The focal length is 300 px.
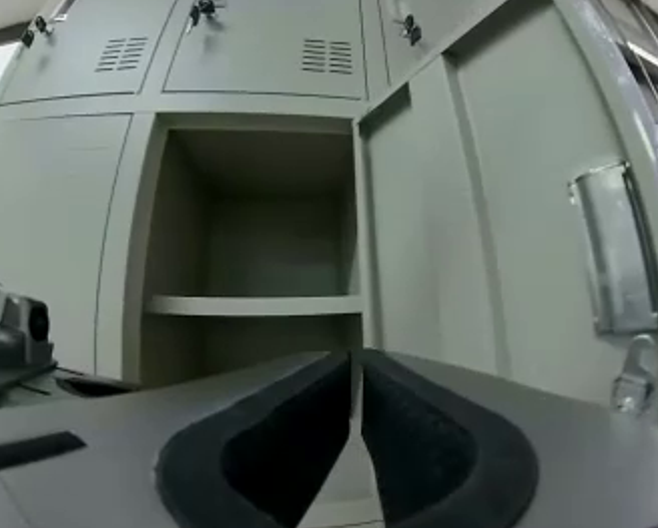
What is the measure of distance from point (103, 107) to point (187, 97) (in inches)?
4.52

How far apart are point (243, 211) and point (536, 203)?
66.0 cm

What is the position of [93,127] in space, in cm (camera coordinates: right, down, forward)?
(-29.6, -15.3, 30.1)

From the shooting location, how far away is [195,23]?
1.010ft

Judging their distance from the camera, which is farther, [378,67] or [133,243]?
[378,67]

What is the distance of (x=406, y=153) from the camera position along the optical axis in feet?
0.913

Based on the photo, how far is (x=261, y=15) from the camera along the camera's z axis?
34.6 centimetres

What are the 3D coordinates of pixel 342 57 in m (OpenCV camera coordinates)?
(0.014, -0.277, 0.348)

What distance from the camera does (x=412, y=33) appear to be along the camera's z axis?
1.096 feet

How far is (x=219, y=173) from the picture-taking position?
560mm

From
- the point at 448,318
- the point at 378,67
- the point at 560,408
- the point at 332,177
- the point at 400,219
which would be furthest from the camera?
the point at 332,177

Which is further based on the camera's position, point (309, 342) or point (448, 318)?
point (309, 342)

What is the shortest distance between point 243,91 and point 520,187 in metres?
0.323

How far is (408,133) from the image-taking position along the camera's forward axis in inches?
10.79

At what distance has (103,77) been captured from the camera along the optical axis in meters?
0.309

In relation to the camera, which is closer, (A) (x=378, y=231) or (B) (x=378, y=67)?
(A) (x=378, y=231)

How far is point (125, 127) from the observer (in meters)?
0.305

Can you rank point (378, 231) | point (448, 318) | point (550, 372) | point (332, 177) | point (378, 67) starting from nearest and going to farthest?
point (550, 372)
point (448, 318)
point (378, 231)
point (378, 67)
point (332, 177)

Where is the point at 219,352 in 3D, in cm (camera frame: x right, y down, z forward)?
(-24.8, 20.5, 68.5)

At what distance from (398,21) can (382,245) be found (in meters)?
0.367

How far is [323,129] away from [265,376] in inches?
12.93

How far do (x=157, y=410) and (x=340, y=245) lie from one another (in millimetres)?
679

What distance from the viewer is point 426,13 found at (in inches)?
14.96
